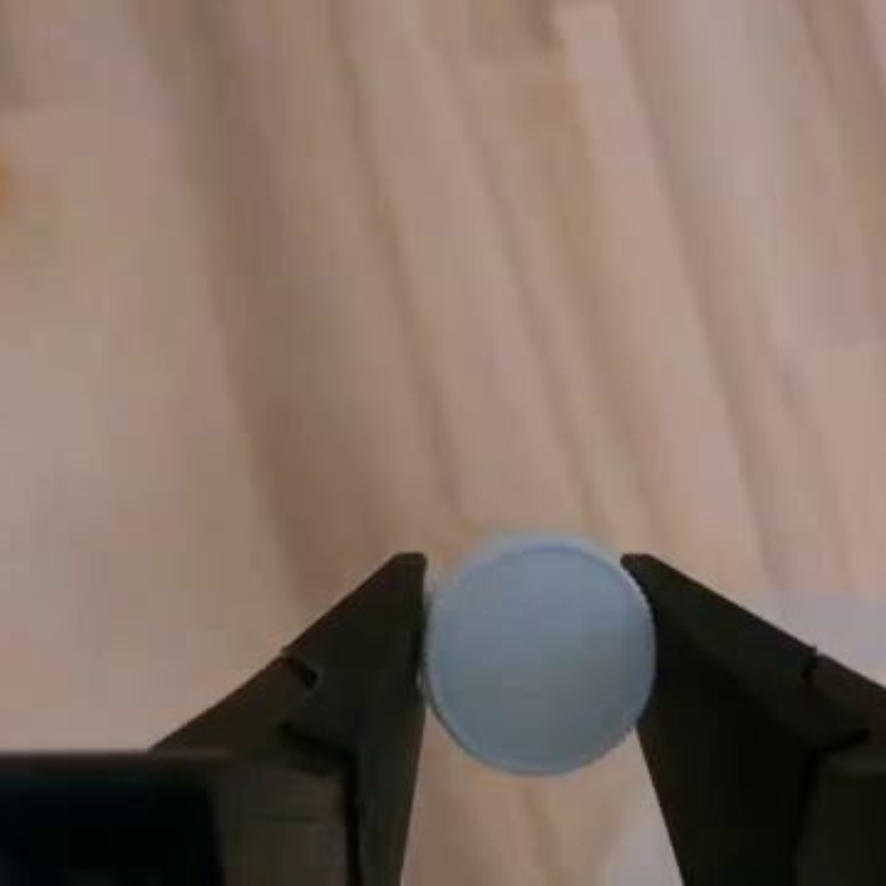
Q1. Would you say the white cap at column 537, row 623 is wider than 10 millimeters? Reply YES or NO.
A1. YES

